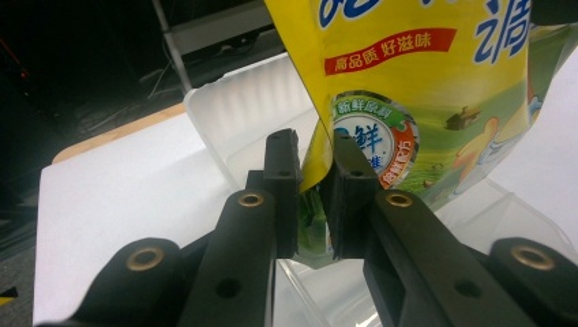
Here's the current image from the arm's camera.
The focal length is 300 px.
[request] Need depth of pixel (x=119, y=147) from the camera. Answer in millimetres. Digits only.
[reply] 344
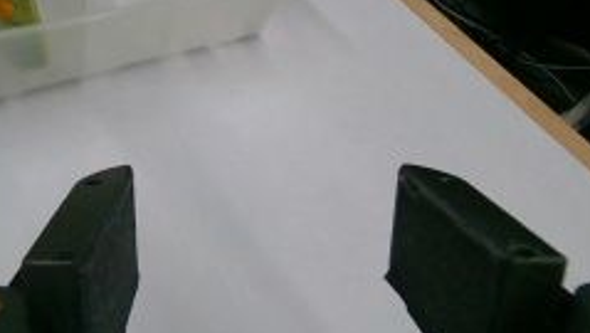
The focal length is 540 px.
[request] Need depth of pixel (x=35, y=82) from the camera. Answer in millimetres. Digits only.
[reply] 245
